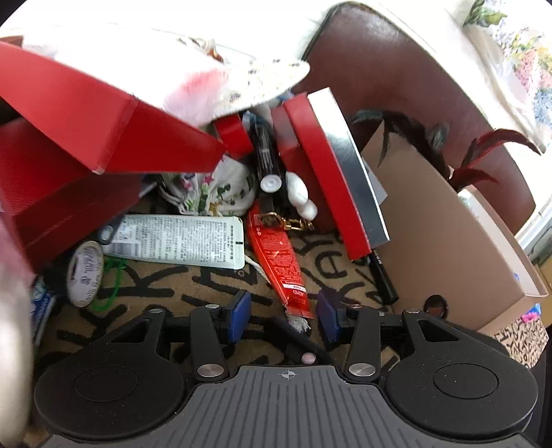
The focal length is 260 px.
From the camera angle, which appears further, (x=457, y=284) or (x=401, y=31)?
(x=401, y=31)

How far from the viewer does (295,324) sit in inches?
6.60

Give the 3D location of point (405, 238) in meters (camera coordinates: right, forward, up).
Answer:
(0.116, 0.232, -0.005)

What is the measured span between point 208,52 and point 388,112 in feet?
0.594

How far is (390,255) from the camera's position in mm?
246

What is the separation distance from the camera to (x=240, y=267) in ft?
0.593

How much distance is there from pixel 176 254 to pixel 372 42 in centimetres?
31.5

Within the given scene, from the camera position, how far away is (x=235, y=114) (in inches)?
6.72

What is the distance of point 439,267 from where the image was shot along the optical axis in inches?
7.49

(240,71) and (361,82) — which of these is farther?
(361,82)

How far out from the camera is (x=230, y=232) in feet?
0.587

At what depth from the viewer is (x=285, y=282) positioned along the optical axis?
0.177m

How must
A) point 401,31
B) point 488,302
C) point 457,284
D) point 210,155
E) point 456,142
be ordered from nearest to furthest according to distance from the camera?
point 210,155 → point 488,302 → point 457,284 → point 401,31 → point 456,142

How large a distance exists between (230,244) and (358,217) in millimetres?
98

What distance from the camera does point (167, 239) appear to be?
0.151 m

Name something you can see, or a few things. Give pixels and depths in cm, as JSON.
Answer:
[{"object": "tape roll", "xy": [85, 274], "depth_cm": 10.4}, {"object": "black marker", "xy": [267, 159], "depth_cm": 18.9}, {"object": "floral cloth pouch", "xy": [214, 190], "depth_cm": 18.2}, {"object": "large red box", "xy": [104, 128], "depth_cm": 4.1}, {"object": "white tube", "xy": [179, 241], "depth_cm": 15.6}, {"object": "red tube", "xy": [281, 262], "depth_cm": 18.6}]

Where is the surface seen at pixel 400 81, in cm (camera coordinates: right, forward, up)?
(15.4, 27.7, 20.4)

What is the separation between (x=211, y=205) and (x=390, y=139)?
217 millimetres
